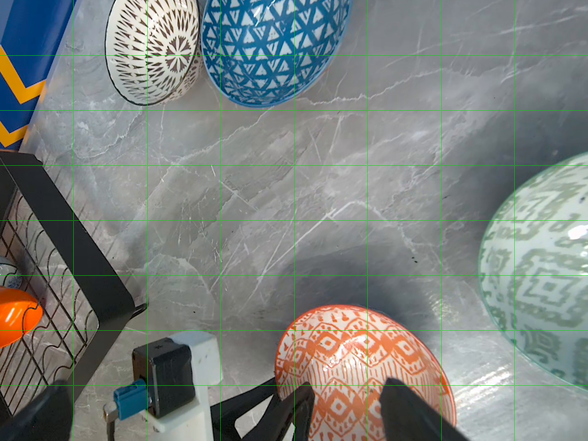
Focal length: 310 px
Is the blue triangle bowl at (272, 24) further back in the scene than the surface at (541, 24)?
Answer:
Yes
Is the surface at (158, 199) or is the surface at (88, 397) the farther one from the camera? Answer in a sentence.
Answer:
Of the surface at (158, 199) and the surface at (88, 397), the camera is farther from the surface at (88, 397).
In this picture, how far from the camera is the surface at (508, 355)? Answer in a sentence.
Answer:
The surface at (508, 355) has a depth from the camera of 0.258 m.
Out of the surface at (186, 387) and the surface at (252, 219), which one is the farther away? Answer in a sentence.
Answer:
Comparing the surface at (186, 387) with the surface at (252, 219), the object at greater depth is the surface at (252, 219).
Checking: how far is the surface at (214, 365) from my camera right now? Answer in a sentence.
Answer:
The surface at (214, 365) appears at a camera distance of 0.180 m.
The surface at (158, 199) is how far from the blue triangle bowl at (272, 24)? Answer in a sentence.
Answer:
The direct distance between the blue triangle bowl at (272, 24) and the surface at (158, 199) works out to 0.207 m.
